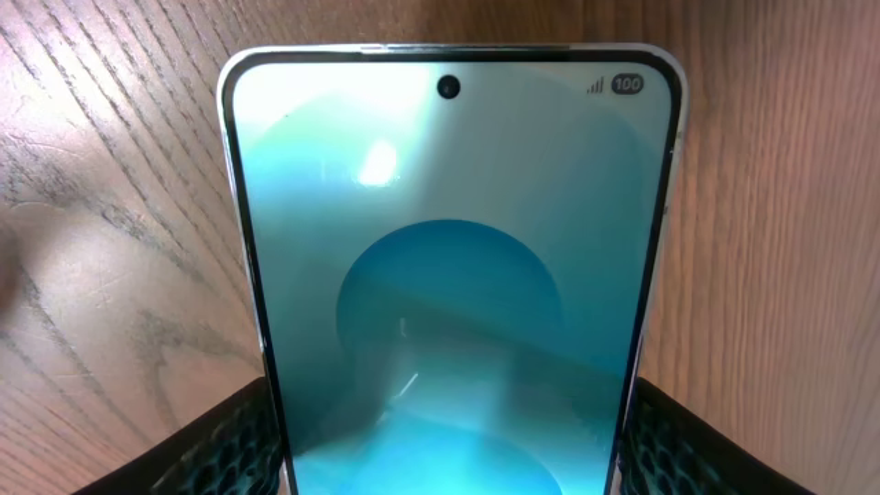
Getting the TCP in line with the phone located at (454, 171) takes 0.003m to the right and 0.051m up.
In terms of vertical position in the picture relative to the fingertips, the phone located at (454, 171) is further up.
